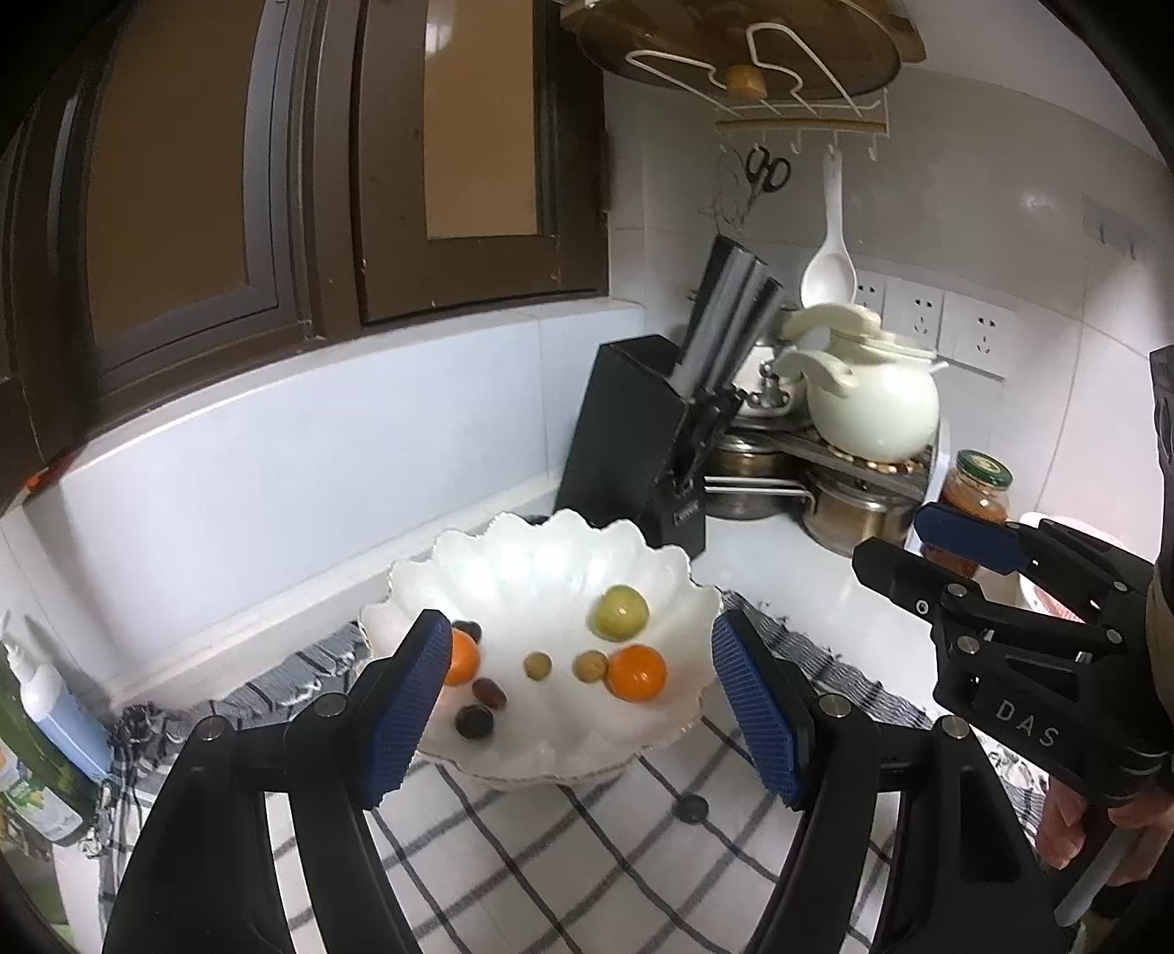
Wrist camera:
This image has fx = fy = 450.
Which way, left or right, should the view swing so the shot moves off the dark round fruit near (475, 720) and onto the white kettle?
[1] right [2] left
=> [1]
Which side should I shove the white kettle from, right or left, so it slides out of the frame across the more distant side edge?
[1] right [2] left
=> [1]
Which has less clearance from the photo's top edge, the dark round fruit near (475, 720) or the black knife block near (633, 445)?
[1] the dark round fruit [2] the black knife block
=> [2]
